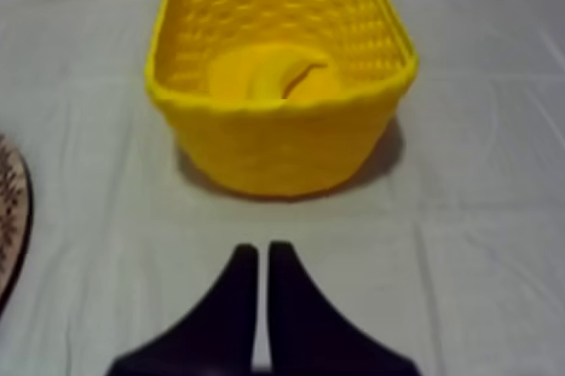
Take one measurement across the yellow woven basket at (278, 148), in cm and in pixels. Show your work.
Real span ≈ 16.8 cm
Edges: (145, 73), (416, 73)
Span in the image = 416 - 145 = 271 px
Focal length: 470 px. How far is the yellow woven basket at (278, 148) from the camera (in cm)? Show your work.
Depth = focal length × real span / span in the image = 470 × 16.8 / 271 = 29.1 cm
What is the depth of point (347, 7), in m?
0.413
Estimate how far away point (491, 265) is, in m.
0.309
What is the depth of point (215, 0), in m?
0.413
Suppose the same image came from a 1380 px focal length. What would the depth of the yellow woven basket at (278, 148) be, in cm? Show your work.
Depth = focal length × real span / span in the image = 1380 × 16.8 / 271 = 85.5 cm
